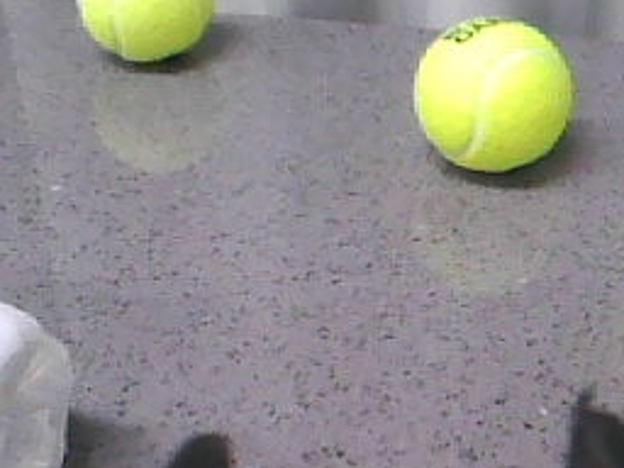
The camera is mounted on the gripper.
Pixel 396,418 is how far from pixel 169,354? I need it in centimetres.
8.6 cm.
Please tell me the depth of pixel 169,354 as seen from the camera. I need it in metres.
0.423 m.
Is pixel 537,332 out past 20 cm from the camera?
Yes.
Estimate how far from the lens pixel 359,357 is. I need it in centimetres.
41.6 cm.
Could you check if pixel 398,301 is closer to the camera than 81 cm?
Yes.
